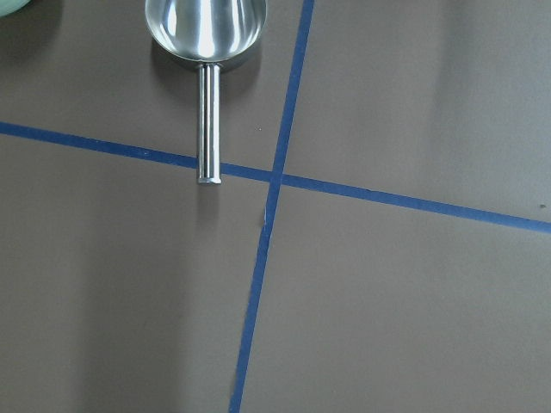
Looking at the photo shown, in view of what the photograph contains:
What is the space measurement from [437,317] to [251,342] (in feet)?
0.577

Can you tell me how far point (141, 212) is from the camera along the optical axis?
0.352 metres

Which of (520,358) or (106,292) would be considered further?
(520,358)

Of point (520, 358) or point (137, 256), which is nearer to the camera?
point (137, 256)

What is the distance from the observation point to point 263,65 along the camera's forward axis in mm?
359

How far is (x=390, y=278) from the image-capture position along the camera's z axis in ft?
1.217

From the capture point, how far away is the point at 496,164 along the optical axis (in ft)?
1.240

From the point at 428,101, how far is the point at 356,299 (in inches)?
7.76

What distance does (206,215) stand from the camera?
1.170 feet

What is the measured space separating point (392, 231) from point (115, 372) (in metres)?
0.280

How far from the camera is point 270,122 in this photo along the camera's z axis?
360 millimetres

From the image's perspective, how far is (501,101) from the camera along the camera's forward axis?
378mm

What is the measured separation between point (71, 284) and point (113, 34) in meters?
0.222

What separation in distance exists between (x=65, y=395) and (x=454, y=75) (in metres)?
0.457

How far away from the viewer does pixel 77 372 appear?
13.75 inches

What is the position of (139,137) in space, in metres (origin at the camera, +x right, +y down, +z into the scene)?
(-0.121, -0.060, 0.351)

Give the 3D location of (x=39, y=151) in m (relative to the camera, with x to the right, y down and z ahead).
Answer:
(-0.206, -0.046, 0.345)

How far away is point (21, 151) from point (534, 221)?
0.474 m

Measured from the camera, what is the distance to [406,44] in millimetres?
370

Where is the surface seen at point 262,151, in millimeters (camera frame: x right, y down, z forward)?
(-13, -49, 360)

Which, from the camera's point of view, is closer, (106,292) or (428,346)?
(106,292)
